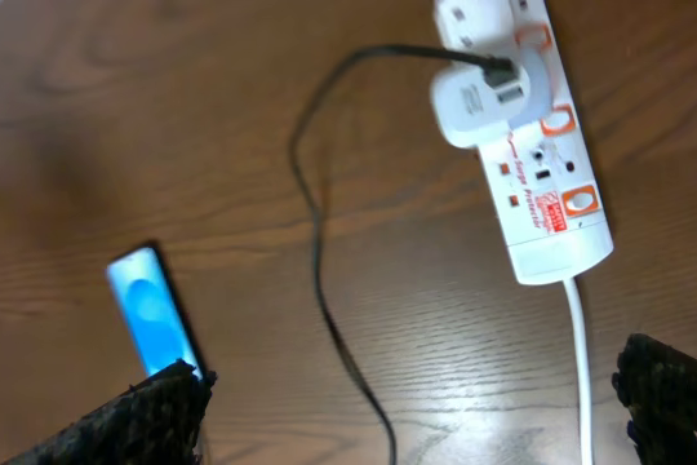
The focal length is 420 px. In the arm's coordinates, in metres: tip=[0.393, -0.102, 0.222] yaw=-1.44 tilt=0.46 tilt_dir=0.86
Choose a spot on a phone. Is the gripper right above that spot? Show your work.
Phone: pixel (136, 270)
Going straight down, the gripper lands at: (492, 251)
Gap right in the image ≈ -0.356 m
Gap up in the image ≈ -0.037 m
Image right, in the arm's axes = (cos(yaw), sin(yaw)) = (cos(-1.44), sin(-1.44)) = (0.130, -0.991)
Image up, in the arm's axes = (-sin(yaw), cos(yaw)) = (0.991, 0.130)
Move = gap right · image right + gap up · image up = -0.356 · (0.130, -0.991) + (-0.037) · (0.991, 0.130) = (-0.083, 0.348) m
Target = tip + move = (0.393, -0.102) + (-0.083, 0.348) = (0.310, 0.246) m
Distance to move = √((-0.083)² + 0.348²) = 0.358 m
Lined up (within 0.02 m)? 0.358 ≥ 0.02, so no
